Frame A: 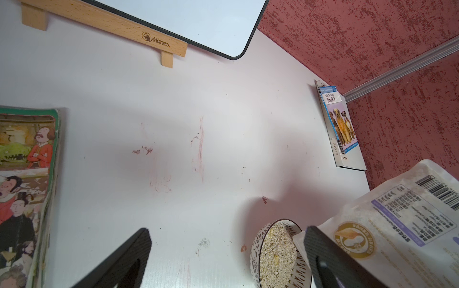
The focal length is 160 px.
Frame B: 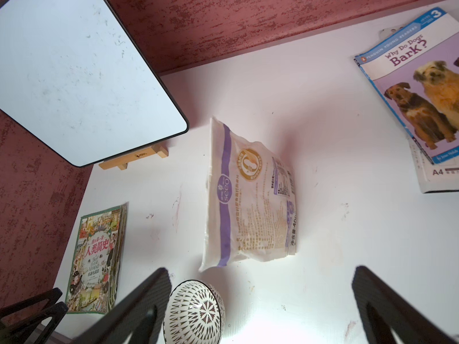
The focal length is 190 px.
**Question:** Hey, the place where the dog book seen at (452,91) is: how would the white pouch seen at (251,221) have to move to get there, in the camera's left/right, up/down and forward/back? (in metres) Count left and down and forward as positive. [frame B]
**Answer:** -0.311, -0.174, 0.059

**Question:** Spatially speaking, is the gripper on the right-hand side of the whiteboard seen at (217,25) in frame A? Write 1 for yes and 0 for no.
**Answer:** 1

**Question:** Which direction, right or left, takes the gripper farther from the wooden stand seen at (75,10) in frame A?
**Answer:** right

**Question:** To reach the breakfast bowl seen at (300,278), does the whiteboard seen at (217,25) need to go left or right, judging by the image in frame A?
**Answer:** right

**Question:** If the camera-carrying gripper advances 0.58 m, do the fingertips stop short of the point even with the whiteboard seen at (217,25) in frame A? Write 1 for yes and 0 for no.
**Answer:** 0

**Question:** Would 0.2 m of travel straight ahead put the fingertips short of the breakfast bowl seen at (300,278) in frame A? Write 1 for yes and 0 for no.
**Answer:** 0

